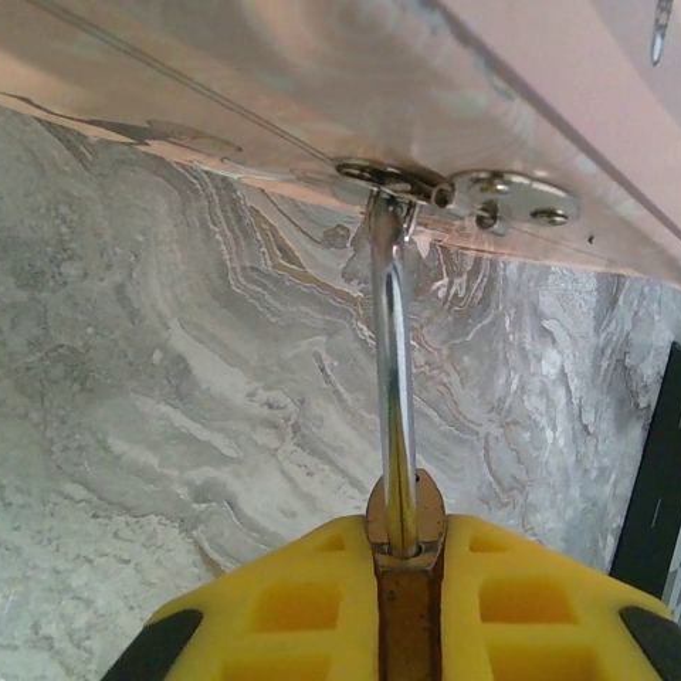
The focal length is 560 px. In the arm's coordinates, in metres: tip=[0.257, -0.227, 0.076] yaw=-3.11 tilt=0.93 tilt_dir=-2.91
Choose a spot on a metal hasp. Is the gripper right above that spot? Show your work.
Metal hasp: at (389, 219)
Spot straight below the gripper: (198, 448)
Error right in the image: about -0.009 m, after correcting for the viewing angle (in raw pixels, the point is right of the landing spot)
Error up in the image: about 0.055 m
Image right, in the arm's axes = (cos(yaw), sin(yaw)) = (cos(-3.11), sin(-3.11)) = (-1.000, -0.032)
Image up, in the arm's axes = (-sin(yaw), cos(yaw)) = (0.032, -1.000)
Move = error right * image right + error up * image up = -0.009 * (-1.000, -0.032) + 0.055 * (0.032, -1.000) = (0.011, -0.055) m
Goal = tip + move = (0.257, -0.227) + (0.011, -0.055) = (0.268, -0.282) m
Length of the move = sqrt(0.011^2 + (-0.055)^2) = 0.056 m
Lined up (within 0.02 m)? 0.056 >= 0.02, so no
